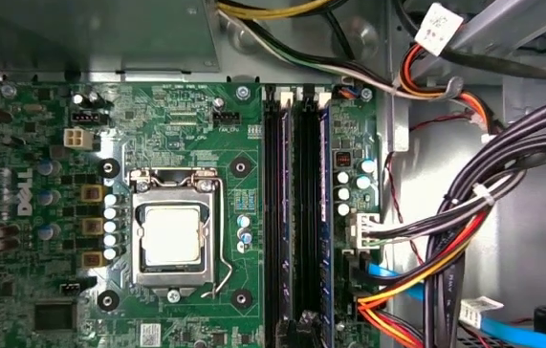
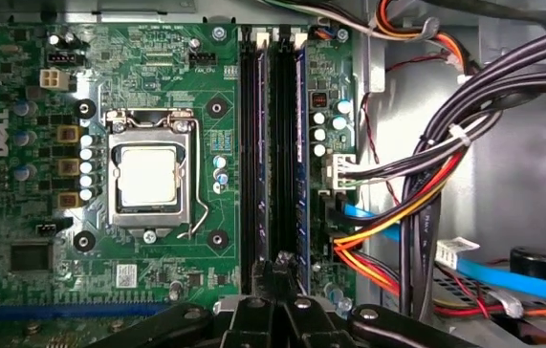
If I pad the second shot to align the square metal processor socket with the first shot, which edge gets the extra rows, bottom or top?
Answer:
top
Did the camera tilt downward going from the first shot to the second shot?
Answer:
yes
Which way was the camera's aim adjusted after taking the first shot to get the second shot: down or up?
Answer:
down
